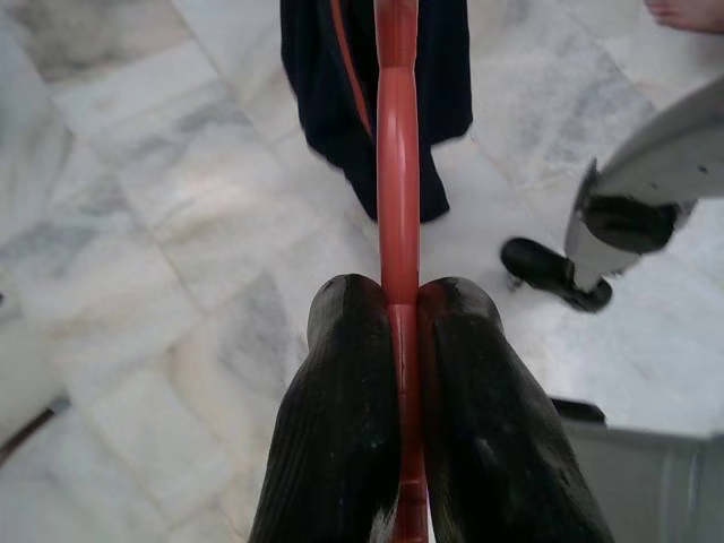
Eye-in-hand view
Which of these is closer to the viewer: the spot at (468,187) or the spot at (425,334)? the spot at (425,334)
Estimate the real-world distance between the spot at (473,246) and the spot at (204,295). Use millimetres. 486 mm
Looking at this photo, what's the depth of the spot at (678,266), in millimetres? 789 mm
